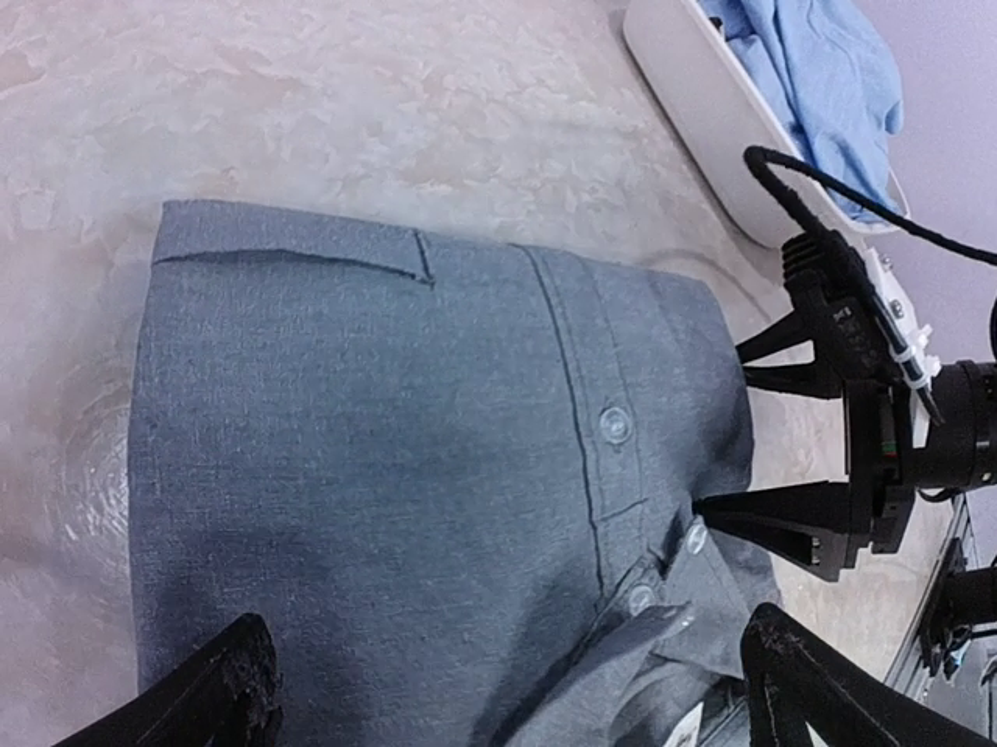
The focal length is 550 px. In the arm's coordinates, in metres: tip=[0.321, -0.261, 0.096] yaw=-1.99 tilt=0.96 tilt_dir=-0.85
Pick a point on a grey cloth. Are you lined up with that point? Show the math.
Grey cloth: pixel (416, 447)
Spot straight below the gripper: (368, 619)
Error right in the picture ≈ -0.005 m (measured parallel to the ground, though from here the point appears right of the landing spot)
Error up in the picture ≈ 0.046 m
Picture right, in the arm's axes = (cos(yaw), sin(yaw)) = (cos(-1.99), sin(-1.99)) = (-0.407, -0.913)
Picture up, in the arm's axes = (-sin(yaw), cos(yaw)) = (0.913, -0.407)
Move = error right × picture right + error up × picture up = -0.005 × (-0.407, -0.913) + 0.046 × (0.913, -0.407) = (0.044, -0.014) m
Target = tip + move = (0.321, -0.261) + (0.044, -0.014) = (0.365, -0.275) m
Length of the move = √(0.044² + (-0.014)²) = 0.046 m
Lined up (within 0.02 m)? 0.046 ≥ 0.02, so no
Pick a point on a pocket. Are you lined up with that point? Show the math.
Pocket: pixel (195, 226)
Spot straight below the gripper: (368, 619)
Error right in the picture ≈ -0.070 m
Error up in the picture ≈ 0.094 m
Picture right, in the arm's axes = (cos(yaw), sin(yaw)) = (cos(-1.99), sin(-1.99)) = (-0.407, -0.913)
Picture up, in the arm's axes = (-sin(yaw), cos(yaw)) = (0.913, -0.407)
Move = error right × picture right + error up × picture up = -0.070 × (-0.407, -0.913) + 0.094 × (0.913, -0.407) = (0.114, 0.026) m
Target = tip + move = (0.321, -0.261) + (0.114, 0.026) = (0.435, -0.235) m
Length of the move = √(0.114² + 0.026²) = 0.117 m
Lined up (within 0.02 m)? 0.117 ≥ 0.02, so no
